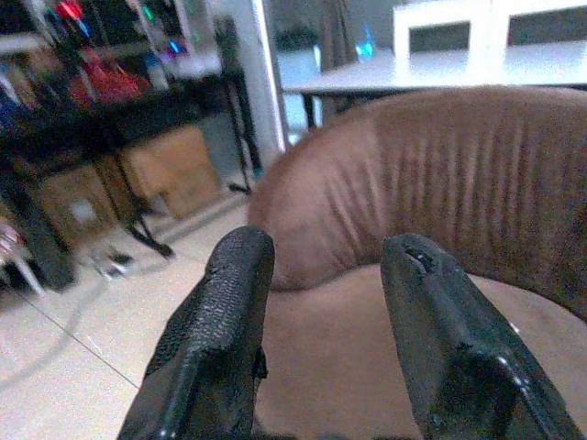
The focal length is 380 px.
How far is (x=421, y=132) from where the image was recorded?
795 mm

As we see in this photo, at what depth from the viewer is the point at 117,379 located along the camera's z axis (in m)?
1.161

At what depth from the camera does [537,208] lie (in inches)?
26.75

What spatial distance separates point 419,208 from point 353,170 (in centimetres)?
16.4

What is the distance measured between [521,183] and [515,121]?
121 millimetres

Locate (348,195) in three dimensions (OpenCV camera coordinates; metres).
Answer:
(0.113, -0.051, 0.818)

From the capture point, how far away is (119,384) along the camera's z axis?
1.142 m

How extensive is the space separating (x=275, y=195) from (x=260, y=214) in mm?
50

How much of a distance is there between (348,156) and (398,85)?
312mm

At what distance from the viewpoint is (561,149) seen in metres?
0.653

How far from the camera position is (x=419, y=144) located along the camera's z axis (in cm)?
79.4

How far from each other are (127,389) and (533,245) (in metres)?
1.147

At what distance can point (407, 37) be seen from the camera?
1.502 metres

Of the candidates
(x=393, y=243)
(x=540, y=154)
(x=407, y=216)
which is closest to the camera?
(x=393, y=243)

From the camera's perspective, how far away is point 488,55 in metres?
1.241

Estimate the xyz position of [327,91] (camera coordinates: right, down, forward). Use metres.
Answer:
(0.092, -0.374, 1.090)

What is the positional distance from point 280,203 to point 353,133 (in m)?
0.233

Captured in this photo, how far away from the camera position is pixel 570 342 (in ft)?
1.980

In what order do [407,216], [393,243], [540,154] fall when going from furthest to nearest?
[407,216] → [540,154] → [393,243]

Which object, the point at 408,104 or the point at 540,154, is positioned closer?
the point at 540,154

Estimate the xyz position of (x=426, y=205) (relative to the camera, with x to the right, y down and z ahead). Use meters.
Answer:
(0.277, -0.028, 0.795)

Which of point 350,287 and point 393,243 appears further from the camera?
point 350,287
